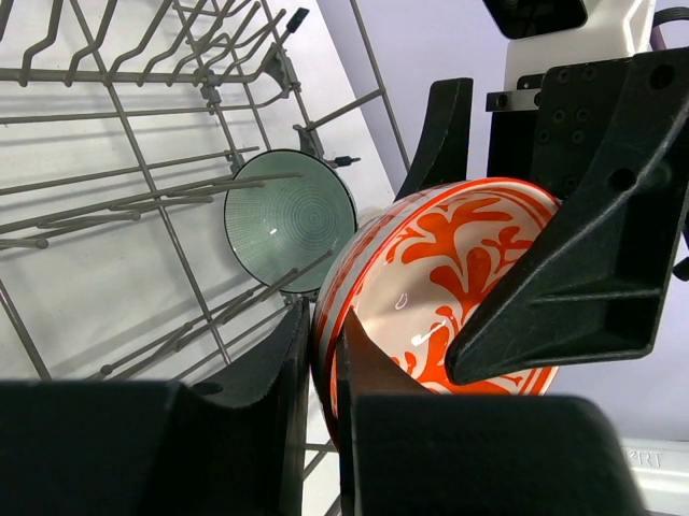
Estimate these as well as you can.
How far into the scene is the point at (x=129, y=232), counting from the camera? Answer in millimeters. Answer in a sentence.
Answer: The point at (x=129, y=232) appears at a camera distance of 316 mm.
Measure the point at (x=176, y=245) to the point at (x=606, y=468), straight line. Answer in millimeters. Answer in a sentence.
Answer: The vector from the point at (x=176, y=245) to the point at (x=606, y=468) has a length of 323 mm.
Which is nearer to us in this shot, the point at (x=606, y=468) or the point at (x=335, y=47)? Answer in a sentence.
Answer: Looking at the point at (x=606, y=468) and the point at (x=335, y=47), the camera sits closer to the point at (x=606, y=468).
